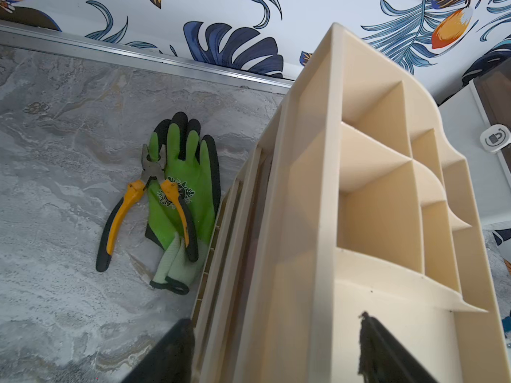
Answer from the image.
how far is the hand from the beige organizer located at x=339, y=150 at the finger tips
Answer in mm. 74 mm.
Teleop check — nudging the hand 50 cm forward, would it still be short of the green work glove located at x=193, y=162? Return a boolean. false
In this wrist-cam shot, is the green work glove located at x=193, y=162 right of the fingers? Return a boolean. false
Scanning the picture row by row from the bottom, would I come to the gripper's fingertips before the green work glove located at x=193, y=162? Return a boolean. True.
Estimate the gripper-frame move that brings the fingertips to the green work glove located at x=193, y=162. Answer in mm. 124 mm to the left; 35 mm down; 275 mm forward.
